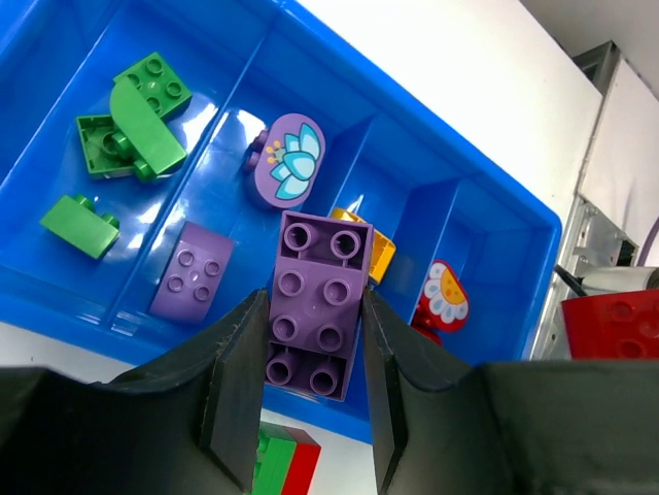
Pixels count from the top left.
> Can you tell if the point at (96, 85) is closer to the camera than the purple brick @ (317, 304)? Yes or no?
No.
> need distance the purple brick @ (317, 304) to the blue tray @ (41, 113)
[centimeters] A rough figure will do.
Looks like 20 centimetres.
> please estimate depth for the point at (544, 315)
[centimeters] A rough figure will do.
I'd say 41 centimetres.
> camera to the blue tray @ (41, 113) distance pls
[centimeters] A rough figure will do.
Maybe 22 centimetres.
